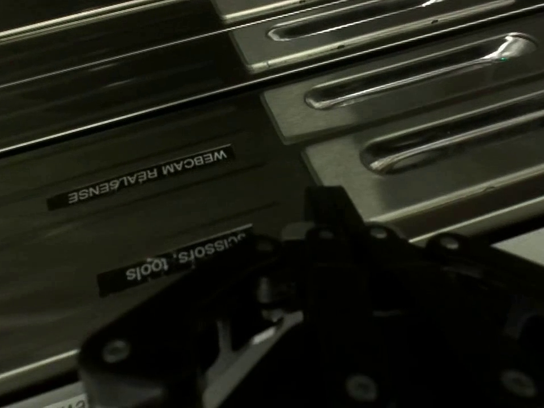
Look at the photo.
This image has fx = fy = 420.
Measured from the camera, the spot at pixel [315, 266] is 11cm away.
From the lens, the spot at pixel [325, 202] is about 16cm away.
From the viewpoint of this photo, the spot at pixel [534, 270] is 11cm away.
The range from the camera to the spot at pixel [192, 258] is 18cm.
